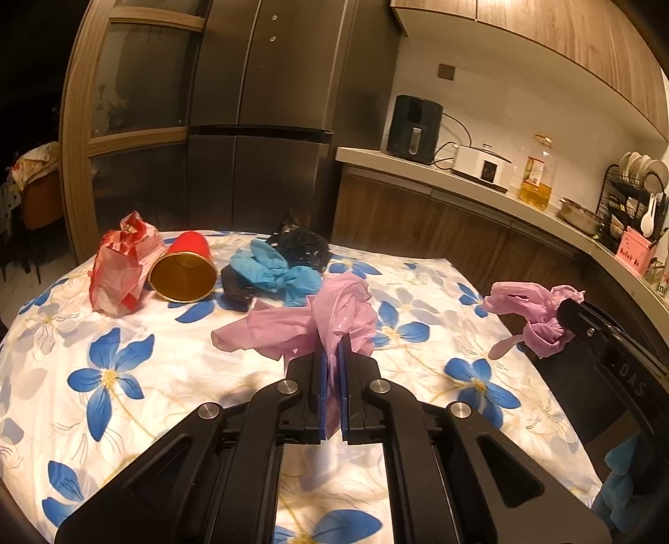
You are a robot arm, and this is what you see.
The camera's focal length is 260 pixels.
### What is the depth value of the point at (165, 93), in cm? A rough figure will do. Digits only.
78

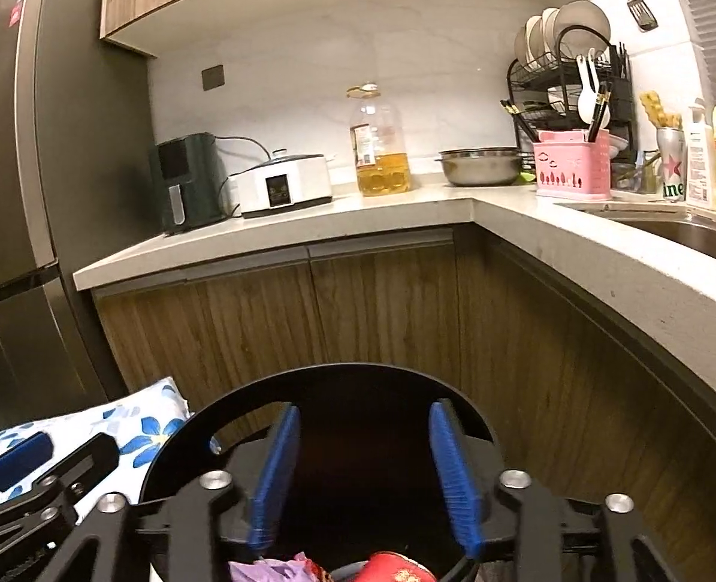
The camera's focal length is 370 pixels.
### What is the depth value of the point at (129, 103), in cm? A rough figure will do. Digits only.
97

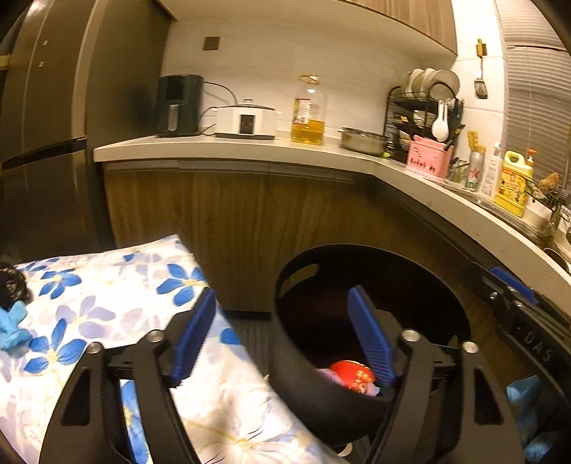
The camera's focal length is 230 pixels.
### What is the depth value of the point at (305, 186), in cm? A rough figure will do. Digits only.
72

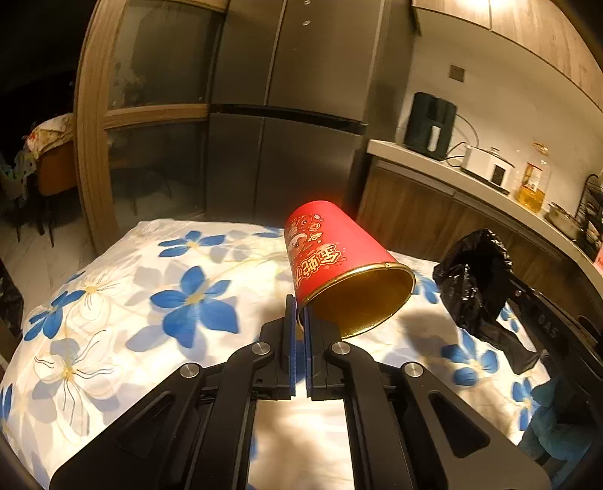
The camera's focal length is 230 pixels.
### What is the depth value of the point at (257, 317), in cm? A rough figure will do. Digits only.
22

